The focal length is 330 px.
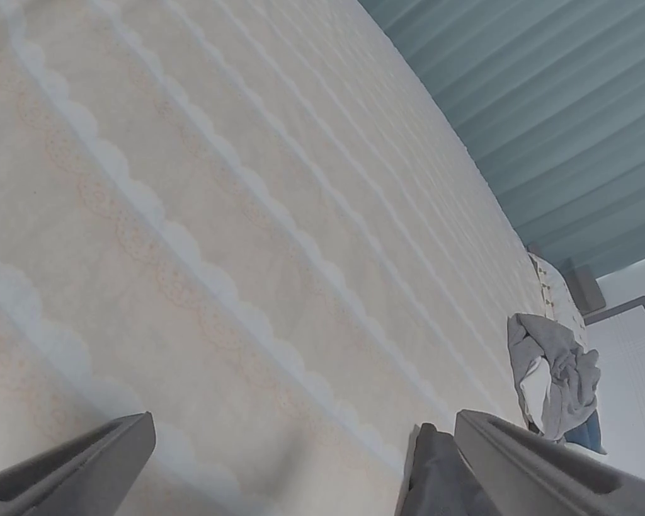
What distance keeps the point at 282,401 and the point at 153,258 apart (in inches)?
3.92

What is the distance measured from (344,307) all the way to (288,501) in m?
0.132

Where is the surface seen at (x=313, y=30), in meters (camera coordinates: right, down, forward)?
(-0.009, -0.365, 0.461)

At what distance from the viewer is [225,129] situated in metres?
0.216

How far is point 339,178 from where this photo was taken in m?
0.305

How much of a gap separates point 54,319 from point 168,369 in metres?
0.052

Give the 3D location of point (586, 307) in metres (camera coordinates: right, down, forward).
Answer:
(1.306, 0.238, 1.356)

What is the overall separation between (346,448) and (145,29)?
325 mm

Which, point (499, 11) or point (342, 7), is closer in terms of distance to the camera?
point (342, 7)

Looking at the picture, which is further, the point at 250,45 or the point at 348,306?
the point at 250,45

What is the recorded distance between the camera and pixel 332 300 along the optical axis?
0.749ft

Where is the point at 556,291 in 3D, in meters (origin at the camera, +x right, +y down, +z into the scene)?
(0.913, 0.128, 1.121)

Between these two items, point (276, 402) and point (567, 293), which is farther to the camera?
point (567, 293)

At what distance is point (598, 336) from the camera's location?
1201mm

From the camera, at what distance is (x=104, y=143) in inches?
5.66

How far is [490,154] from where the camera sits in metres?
1.426

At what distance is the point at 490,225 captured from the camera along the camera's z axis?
85.6 centimetres

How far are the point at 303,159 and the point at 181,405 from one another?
215mm

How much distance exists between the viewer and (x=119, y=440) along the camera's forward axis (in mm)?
74

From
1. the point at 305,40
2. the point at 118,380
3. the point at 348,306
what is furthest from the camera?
the point at 305,40

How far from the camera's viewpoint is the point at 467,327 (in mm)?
403

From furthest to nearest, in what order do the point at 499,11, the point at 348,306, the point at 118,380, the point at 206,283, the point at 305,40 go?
the point at 499,11 > the point at 305,40 > the point at 348,306 > the point at 206,283 > the point at 118,380

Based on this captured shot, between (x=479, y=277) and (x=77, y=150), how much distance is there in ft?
1.879
